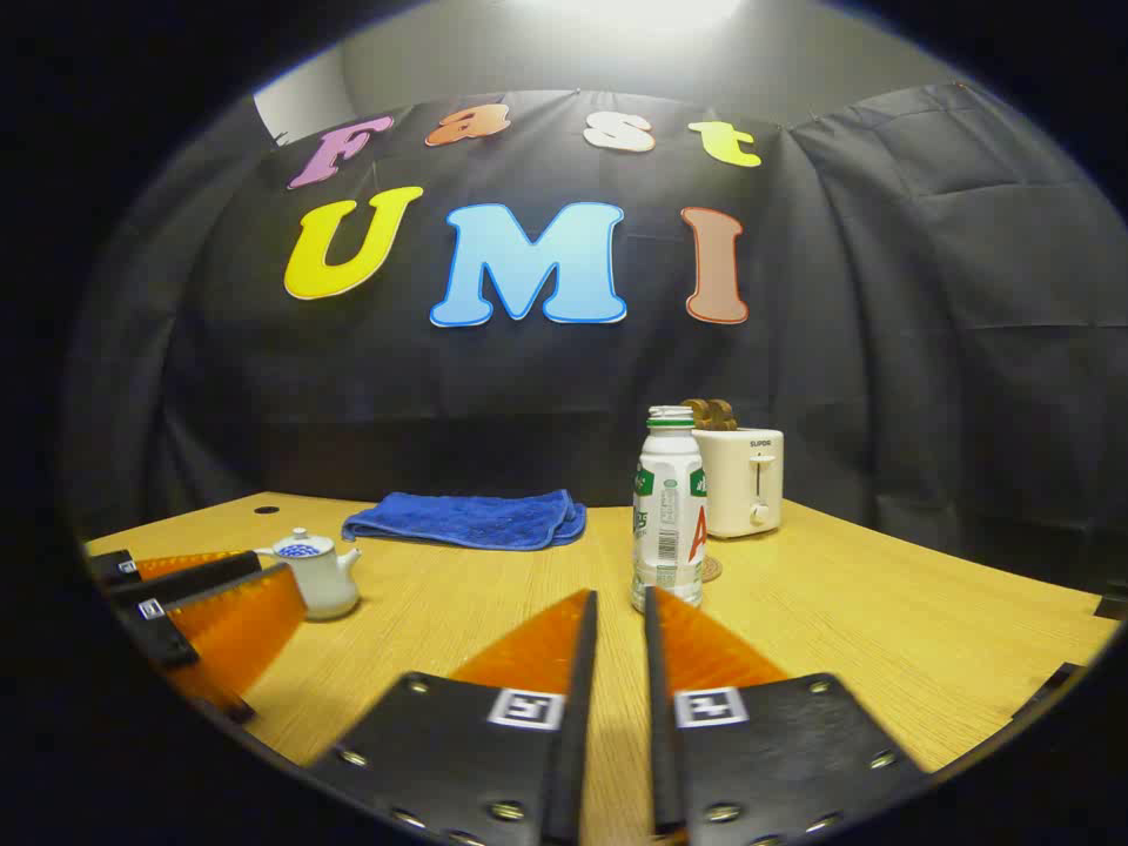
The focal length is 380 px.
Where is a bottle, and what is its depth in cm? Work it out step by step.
Location: (667, 477)
Edges: (634, 508), (705, 509)
Apparent size = √((705 − 634)² + (509 − 508)²) = 71 px
Physical size ≈ 5.7 cm
Depth = focal length × physical size ÷ apparent size = 380 × 5.7 ÷ 71 = 30.5 cm
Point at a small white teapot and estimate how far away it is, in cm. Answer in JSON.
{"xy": [322, 562], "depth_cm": 21.4}
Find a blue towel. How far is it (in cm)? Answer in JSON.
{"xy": [469, 521], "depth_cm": 48.2}
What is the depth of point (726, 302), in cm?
72.0
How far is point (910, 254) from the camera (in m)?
0.56
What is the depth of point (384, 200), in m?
0.55
